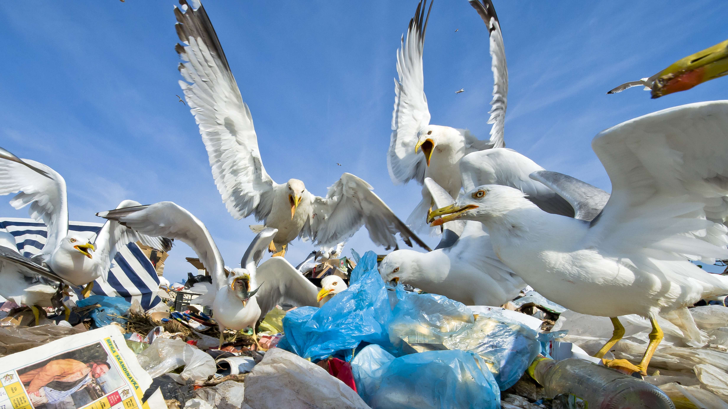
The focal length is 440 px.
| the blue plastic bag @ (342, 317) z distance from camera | 1056 millimetres. |
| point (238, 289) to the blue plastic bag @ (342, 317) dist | 596 millimetres. |
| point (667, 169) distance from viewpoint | 890 millimetres. |
